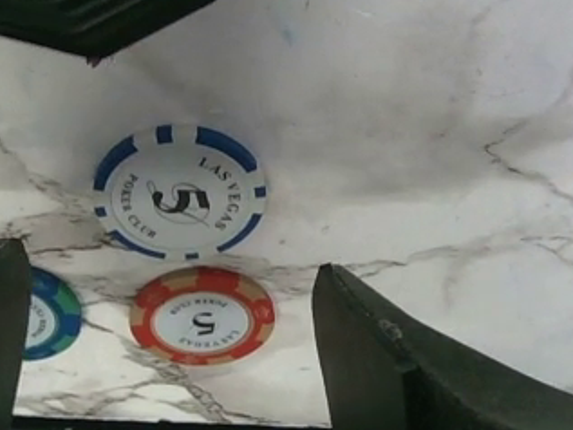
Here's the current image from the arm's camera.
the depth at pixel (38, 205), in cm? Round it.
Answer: 16 centimeters
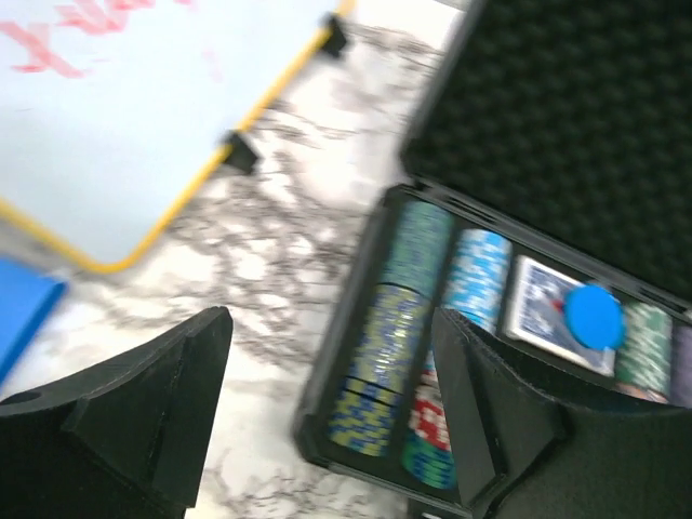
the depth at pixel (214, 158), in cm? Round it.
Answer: 32 centimeters
